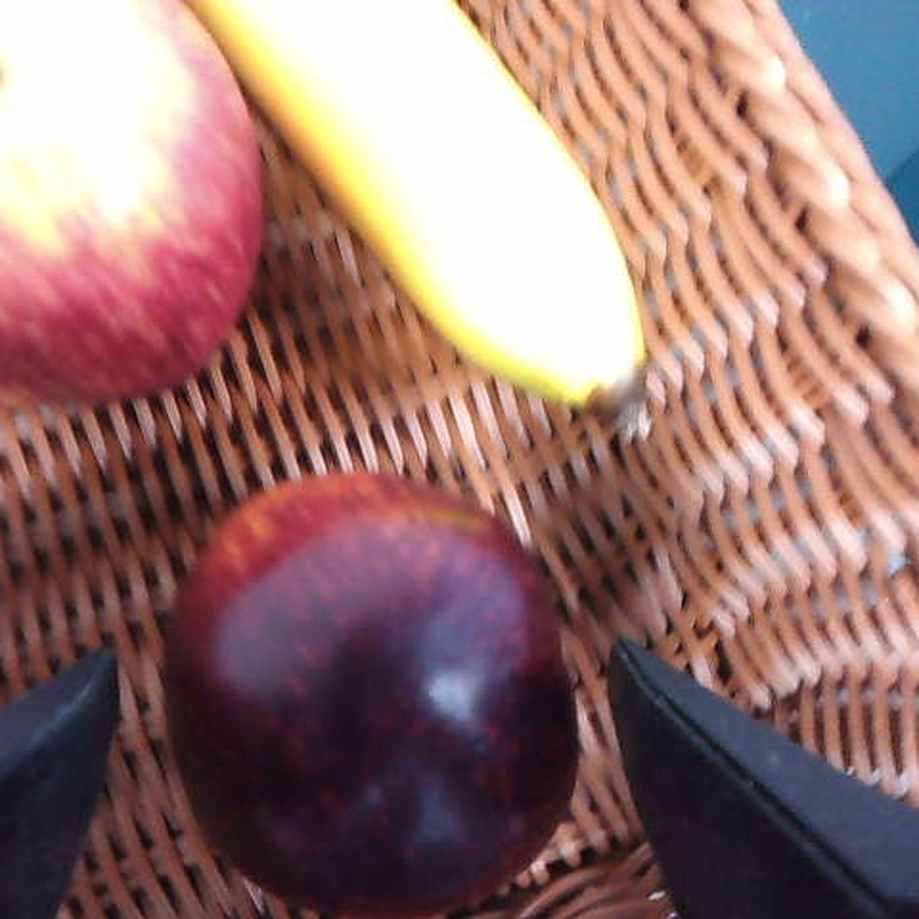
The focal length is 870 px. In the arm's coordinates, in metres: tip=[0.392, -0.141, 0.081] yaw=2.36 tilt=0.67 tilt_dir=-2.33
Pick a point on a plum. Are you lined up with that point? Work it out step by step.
Plum: pixel (372, 692)
Where the gripper would land if it went straight down: (373, 669)
Error right in the picture ≈ 0.000 m
Error up in the picture ≈ -0.004 m
Picture right, in the arm's axes = (cos(yaw), sin(yaw)) = (cos(2.36), sin(2.36)) = (-0.710, 0.704)
Picture up, in the arm's axes = (-sin(yaw), cos(yaw)) = (-0.704, -0.710)
Move = error right × picture right + error up × picture up = 0.000 × (-0.710, 0.704) + (-0.004) × (-0.704, -0.710) = (0.003, 0.003) m
Target = tip + move = (0.392, -0.141) + (0.003, 0.003) = (0.395, -0.138) m
Distance to move = √(0.003² + 0.003²) = 0.004 m
Lined up (within 0.02 m)? 0.004 < 0.02, so yes
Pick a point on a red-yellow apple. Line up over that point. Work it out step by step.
Red-yellow apple: pixel (18, 182)
Where the gripper would land if it went straight down: (373, 669)
Error right in the picture ≈ -0.045 m
Error up in the picture ≈ 0.060 m
Picture right, in the arm's axes = (cos(yaw), sin(yaw)) = (cos(2.36), sin(2.36)) = (-0.710, 0.704)
Picture up, in the arm's axes = (-sin(yaw), cos(yaw)) = (-0.704, -0.710)
Move = error right × picture right + error up × picture up = -0.045 × (-0.710, 0.704) + 0.060 × (-0.704, -0.710) = (-0.010, -0.074) m
Target = tip + move = (0.392, -0.141) + (-0.010, -0.074) = (0.382, -0.215) m
Distance to move = √((-0.010)² + (-0.074)²) = 0.075 m
Lined up before the move (within 0.02 m)? 0.075 ≥ 0.02, so no
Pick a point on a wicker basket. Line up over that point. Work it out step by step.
Wicker basket: pixel (812, 383)
Where the gripper would land if it went straight down: (373, 669)
Error right in the picture ≈ 0.070 m
Error up in the picture ≈ 0.044 m
Picture right, in the arm's axes = (cos(yaw), sin(yaw)) = (cos(2.36), sin(2.36)) = (-0.710, 0.704)
Picture up, in the arm's axes = (-sin(yaw), cos(yaw)) = (-0.704, -0.710)
Move = error right × picture right + error up × picture up = 0.070 × (-0.710, 0.704) + 0.044 × (-0.704, -0.710) = (-0.081, 0.018) m
Target = tip + move = (0.392, -0.141) + (-0.081, 0.018) = (0.311, -0.123) m
Distance to move = √((-0.081)² + 0.018²) = 0.083 m
Lined up before the move (within 0.02 m)? 0.083 ≥ 0.02, so no
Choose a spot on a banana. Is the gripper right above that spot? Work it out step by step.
Banana: pixel (448, 192)
Where the gripper would land if it went straight down: (373, 669)
Error right in the picture ≈ 0.013 m
Error up in the picture ≈ 0.076 m
Picture right, in the arm's axes = (cos(yaw), sin(yaw)) = (cos(2.36), sin(2.36)) = (-0.710, 0.704)
Picture up, in the arm's axes = (-sin(yaw), cos(yaw)) = (-0.704, -0.710)
Move = error right × picture right + error up × picture up = 0.013 × (-0.710, 0.704) + 0.076 × (-0.704, -0.710) = (-0.063, -0.045) m
Target = tip + move = (0.392, -0.141) + (-0.063, -0.045) = (0.329, -0.186) m
Distance to move = √((-0.063)² + (-0.045)²) = 0.077 m
Lined up (within 0.02 m)? 0.077 ≥ 0.02, so no
